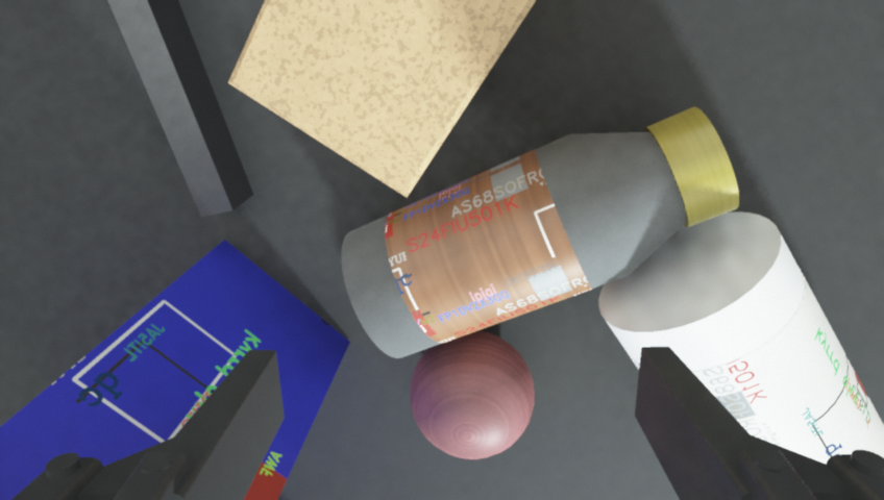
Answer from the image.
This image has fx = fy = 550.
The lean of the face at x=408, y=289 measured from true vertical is 75 deg.
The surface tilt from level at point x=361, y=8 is 0 deg.
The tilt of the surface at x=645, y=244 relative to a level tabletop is 37 deg.
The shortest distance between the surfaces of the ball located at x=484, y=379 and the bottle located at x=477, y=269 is 0.4 centimetres.
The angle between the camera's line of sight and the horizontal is 65 deg.
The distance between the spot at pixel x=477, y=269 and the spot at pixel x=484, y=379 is 4.3 centimetres.
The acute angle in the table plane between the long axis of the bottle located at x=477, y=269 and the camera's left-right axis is 26 deg.
